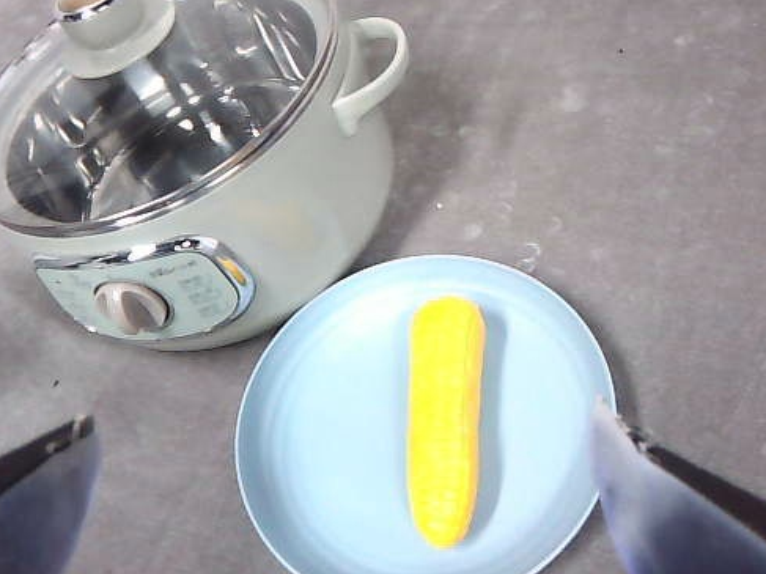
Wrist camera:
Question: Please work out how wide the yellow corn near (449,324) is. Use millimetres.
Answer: 34 millimetres

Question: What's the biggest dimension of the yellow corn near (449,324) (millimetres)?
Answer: 128 millimetres

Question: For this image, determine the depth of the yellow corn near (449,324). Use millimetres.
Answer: 376 millimetres

